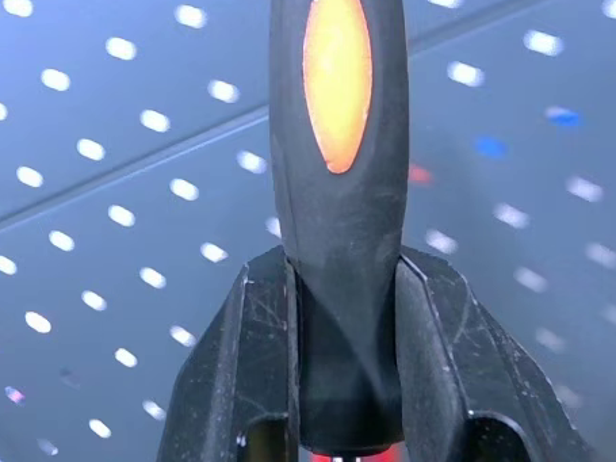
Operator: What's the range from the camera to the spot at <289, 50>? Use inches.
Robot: ~3.4 in
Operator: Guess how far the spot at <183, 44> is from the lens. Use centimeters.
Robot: ~18.2 cm
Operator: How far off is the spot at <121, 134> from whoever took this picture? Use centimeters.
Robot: ~19.1 cm
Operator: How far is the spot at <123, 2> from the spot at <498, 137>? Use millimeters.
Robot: ~135 mm
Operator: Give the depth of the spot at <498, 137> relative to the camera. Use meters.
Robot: ~0.183 m
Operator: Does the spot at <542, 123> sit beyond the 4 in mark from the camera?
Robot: yes
